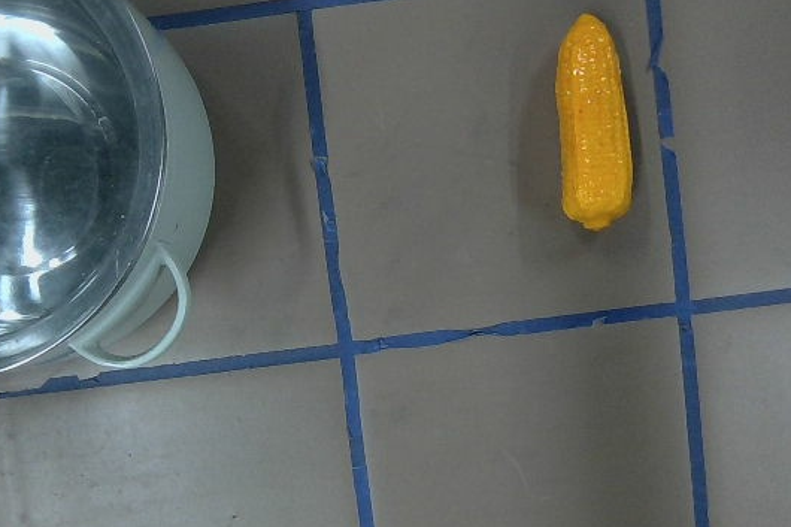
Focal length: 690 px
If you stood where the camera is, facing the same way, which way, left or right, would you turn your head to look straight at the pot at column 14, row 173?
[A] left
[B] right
A
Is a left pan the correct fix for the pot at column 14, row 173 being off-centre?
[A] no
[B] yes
B
